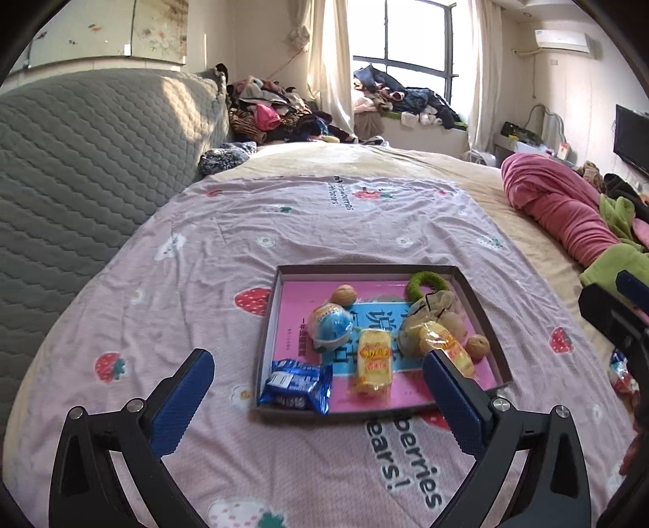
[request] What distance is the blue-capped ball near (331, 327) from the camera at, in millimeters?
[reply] 271
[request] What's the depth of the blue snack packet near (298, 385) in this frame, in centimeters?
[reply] 23.2
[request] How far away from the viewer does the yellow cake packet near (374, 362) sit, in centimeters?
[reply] 26.1
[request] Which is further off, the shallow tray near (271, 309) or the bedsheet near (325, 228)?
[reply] bedsheet
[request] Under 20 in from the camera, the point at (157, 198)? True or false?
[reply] false
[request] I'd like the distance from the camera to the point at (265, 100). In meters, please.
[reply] 1.395
